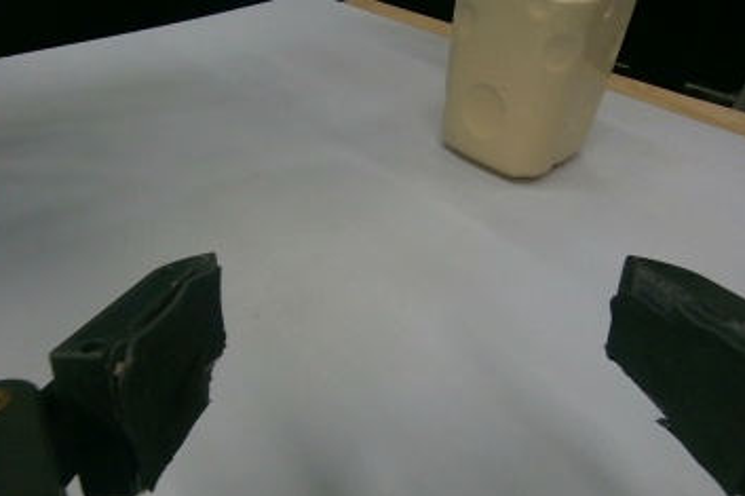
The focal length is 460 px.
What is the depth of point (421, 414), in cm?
17.9
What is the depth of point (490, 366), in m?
0.20
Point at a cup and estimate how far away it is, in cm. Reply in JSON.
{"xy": [528, 85], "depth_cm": 25.0}
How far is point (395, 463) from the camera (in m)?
0.17
